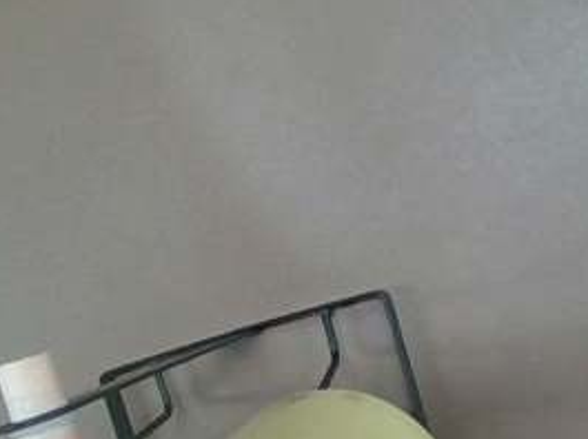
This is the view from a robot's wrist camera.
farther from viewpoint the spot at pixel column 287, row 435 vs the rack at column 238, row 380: the rack at column 238, row 380
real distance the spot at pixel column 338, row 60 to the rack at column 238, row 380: 0.142m
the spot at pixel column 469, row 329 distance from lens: 0.348m
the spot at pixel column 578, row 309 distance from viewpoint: 0.338m
